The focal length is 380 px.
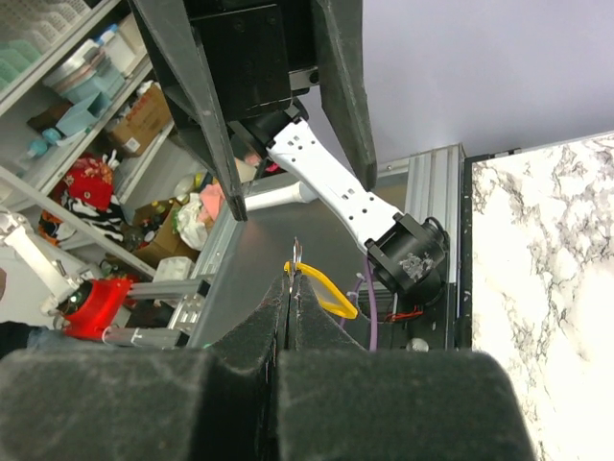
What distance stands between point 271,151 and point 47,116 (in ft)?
6.70

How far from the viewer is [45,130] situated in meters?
1.98

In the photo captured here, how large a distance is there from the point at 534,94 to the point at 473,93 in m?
0.09

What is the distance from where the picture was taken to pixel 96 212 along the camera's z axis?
5.882ft

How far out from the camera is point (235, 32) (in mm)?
165

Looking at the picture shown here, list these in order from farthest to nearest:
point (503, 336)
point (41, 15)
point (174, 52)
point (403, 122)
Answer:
1. point (41, 15)
2. point (403, 122)
3. point (503, 336)
4. point (174, 52)

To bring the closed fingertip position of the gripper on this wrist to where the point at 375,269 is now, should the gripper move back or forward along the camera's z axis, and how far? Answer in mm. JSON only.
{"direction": "forward", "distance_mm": 306}

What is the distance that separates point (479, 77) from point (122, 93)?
2.01m

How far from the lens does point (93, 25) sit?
200.5cm

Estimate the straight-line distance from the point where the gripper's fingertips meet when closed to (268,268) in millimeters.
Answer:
610

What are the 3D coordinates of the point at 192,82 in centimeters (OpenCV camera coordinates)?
(-4.1, -5.3, 13.2)

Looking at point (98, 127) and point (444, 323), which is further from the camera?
point (98, 127)

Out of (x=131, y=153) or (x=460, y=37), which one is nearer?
(x=460, y=37)

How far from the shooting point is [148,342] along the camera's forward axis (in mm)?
771

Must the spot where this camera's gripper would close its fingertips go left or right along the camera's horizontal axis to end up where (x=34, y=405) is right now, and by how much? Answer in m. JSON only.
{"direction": "left", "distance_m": 0.017}

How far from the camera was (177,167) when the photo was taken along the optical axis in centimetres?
275.8

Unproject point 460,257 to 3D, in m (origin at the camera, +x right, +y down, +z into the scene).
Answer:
(0.220, 0.037, 0.550)

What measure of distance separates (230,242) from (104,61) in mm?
1675

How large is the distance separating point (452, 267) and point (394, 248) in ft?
0.50

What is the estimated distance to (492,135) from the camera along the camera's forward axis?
2.117 feet

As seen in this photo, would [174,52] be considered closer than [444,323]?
Yes

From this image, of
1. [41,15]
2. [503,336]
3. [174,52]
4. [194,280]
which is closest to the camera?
[174,52]

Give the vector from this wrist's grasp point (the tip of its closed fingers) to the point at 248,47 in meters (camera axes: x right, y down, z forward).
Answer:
(-0.022, -0.104, 0.022)

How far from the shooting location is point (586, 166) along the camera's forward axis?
53.0cm

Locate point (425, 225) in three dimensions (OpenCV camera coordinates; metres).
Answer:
(0.140, -0.009, 0.455)

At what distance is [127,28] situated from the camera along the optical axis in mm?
2154

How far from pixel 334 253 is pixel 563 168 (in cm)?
37.7
